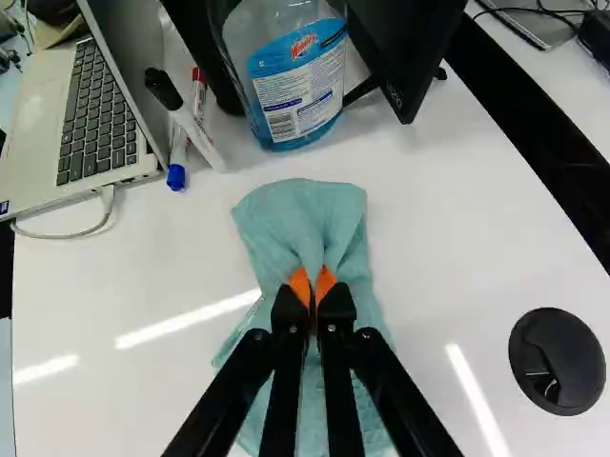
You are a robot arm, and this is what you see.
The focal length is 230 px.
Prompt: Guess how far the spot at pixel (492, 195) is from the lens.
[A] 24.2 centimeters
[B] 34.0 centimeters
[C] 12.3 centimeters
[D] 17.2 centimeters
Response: A

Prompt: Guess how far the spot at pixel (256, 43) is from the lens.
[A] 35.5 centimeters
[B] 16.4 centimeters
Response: B

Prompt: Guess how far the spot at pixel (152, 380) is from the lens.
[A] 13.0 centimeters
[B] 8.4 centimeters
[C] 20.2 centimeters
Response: C

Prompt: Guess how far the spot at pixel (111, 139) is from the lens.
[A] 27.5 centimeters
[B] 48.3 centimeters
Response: A

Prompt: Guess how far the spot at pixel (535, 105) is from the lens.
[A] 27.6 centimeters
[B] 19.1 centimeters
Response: A

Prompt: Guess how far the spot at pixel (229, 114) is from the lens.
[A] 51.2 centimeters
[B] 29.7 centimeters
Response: B

